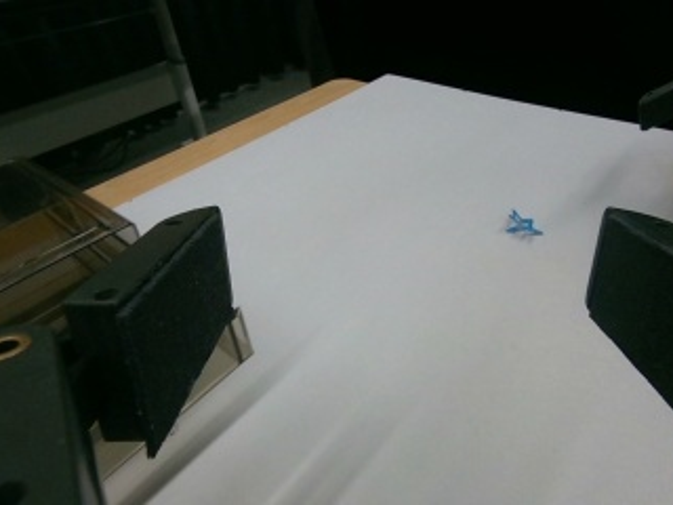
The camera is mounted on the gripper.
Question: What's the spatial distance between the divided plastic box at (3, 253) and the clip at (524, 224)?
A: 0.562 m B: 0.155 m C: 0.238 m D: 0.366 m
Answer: D

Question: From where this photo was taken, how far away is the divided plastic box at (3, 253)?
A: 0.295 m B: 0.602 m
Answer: A

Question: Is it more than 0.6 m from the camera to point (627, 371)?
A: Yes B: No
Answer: B

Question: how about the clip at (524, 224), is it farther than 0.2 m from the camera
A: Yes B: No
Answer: A

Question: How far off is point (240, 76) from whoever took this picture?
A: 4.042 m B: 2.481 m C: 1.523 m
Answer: B

